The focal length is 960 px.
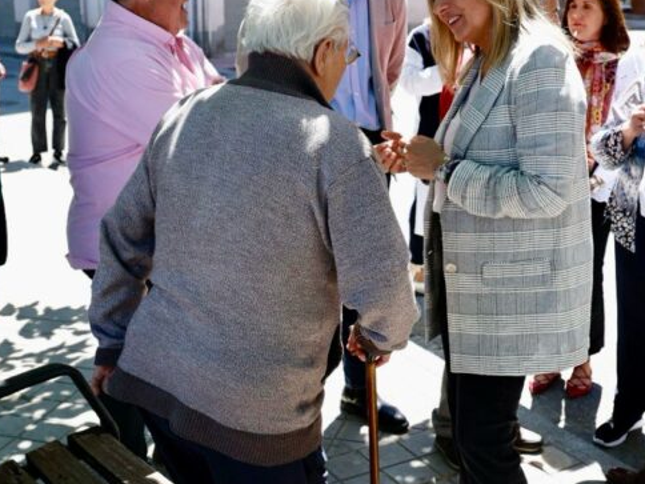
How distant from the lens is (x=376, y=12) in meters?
4.33

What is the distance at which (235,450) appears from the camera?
223 cm

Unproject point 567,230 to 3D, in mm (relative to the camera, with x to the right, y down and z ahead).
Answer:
(684, -33, 2653)

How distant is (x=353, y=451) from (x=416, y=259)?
1944mm

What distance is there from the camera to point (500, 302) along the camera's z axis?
2.64 metres

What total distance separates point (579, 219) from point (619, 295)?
1600 mm

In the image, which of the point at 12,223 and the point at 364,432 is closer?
the point at 364,432

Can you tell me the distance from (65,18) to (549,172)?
9.48 m

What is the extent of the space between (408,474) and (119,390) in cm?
185

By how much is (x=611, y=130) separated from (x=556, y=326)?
5.07ft

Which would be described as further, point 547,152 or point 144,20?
point 144,20

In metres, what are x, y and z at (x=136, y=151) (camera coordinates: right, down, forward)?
(-0.65, -0.32, 3.39)

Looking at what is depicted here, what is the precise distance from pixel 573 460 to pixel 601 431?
26 centimetres

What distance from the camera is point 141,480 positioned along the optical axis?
268 cm

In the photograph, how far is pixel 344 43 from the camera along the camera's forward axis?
2276 mm

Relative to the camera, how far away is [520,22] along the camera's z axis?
8.59 ft

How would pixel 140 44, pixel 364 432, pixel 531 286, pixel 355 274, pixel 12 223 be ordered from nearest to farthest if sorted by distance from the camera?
pixel 355 274 < pixel 531 286 < pixel 140 44 < pixel 364 432 < pixel 12 223

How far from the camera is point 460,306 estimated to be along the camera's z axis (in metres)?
2.69

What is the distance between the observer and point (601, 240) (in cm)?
490

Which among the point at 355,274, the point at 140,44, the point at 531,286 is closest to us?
the point at 355,274

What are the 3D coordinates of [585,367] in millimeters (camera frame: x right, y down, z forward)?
(1342, 638, 4836)

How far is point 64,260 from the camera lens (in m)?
6.95

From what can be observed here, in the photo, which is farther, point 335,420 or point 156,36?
point 335,420
